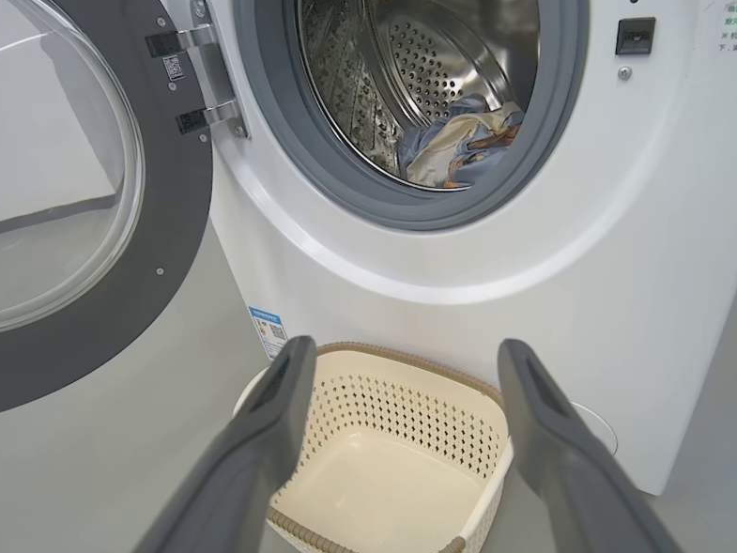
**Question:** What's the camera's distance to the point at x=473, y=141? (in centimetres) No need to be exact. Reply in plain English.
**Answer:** The camera sees the point at x=473, y=141 at a depth of 54 centimetres.

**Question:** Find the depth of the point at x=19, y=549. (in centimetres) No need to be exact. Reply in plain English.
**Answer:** The camera sees the point at x=19, y=549 at a depth of 56 centimetres.

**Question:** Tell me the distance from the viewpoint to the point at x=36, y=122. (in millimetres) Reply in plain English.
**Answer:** Relative to the camera, the point at x=36, y=122 sits at a depth of 379 millimetres.

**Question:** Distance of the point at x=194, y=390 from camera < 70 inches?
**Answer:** Yes

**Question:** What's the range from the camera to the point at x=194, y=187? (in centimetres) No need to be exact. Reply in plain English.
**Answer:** From where the picture was taken, the point at x=194, y=187 is about 49 centimetres away.

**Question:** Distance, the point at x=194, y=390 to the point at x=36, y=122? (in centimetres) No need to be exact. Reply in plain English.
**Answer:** The estimated distance from the point at x=36, y=122 to the point at x=194, y=390 is 49 centimetres.

